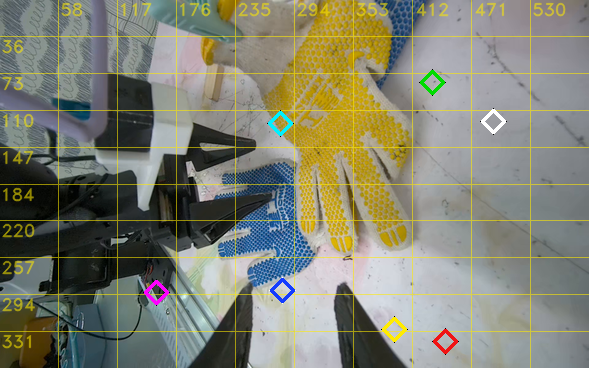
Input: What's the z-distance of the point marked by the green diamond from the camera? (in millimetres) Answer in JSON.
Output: {"result_mm": 161}
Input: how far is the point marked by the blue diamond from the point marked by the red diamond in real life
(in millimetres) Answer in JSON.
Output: {"result_mm": 147}
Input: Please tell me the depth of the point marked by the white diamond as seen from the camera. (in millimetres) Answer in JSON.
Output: {"result_mm": 138}
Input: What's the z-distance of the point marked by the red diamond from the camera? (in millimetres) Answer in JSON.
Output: {"result_mm": 144}
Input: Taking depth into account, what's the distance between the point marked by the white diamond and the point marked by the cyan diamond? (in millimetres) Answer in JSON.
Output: {"result_mm": 159}
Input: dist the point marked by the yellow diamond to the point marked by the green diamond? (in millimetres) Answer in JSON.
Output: {"result_mm": 184}
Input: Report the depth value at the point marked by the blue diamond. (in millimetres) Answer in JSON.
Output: {"result_mm": 232}
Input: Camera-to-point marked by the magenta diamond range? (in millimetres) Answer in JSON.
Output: {"result_mm": 399}
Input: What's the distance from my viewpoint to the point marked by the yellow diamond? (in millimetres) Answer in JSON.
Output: {"result_mm": 163}
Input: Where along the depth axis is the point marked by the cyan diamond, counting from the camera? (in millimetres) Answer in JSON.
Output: {"result_mm": 198}
